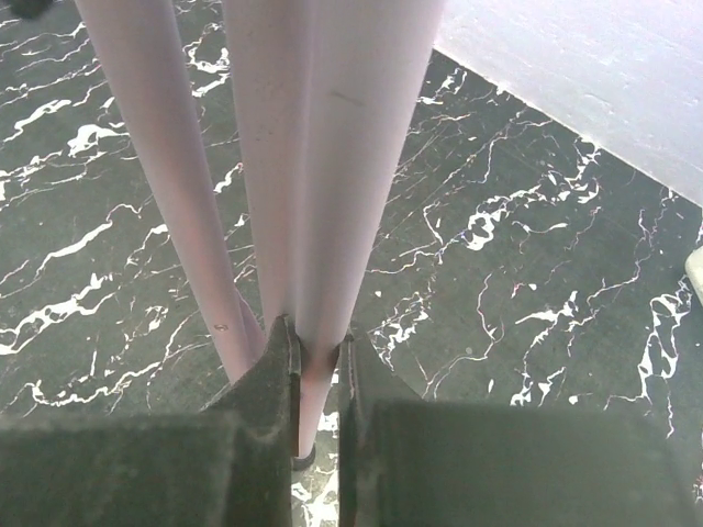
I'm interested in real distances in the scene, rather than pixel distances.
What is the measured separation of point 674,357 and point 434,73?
0.347 m

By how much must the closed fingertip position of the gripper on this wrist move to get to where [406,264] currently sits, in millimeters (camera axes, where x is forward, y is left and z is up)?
(231, -52, 20)

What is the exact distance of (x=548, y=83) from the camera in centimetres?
48.3

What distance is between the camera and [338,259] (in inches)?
4.00

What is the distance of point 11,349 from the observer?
0.301 m

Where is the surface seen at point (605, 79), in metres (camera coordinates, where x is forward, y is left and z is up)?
(0.446, -0.233, 0.169)

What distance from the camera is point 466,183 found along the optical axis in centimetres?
43.4

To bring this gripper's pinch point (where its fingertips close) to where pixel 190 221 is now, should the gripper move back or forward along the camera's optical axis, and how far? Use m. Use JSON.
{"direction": "back", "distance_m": 0.034}

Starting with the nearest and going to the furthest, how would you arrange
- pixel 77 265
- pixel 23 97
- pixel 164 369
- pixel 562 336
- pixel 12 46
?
1. pixel 164 369
2. pixel 77 265
3. pixel 562 336
4. pixel 23 97
5. pixel 12 46

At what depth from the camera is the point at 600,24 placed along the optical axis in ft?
1.388

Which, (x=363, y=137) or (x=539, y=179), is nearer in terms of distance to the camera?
(x=363, y=137)

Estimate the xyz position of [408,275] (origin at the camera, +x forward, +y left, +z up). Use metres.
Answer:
(0.374, -0.044, -0.009)

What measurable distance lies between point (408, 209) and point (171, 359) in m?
0.223

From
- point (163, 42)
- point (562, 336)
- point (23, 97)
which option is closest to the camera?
point (163, 42)

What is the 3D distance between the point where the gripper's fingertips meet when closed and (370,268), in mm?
226

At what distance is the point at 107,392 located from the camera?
0.971 feet

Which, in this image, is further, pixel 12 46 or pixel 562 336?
pixel 12 46

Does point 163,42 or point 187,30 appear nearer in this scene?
point 163,42

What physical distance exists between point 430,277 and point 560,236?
12.9 centimetres

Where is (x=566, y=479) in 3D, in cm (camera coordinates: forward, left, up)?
(3.1, -1.4, -1.4)

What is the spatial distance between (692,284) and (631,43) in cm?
21.1

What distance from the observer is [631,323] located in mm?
379

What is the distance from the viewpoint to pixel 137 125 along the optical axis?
0.090 m

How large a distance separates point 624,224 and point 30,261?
0.489 m

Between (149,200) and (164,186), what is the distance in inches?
11.87

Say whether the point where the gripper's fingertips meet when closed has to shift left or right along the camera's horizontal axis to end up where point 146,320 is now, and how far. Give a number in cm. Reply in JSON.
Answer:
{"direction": "left", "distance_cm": 13.5}

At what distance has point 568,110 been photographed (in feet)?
1.592
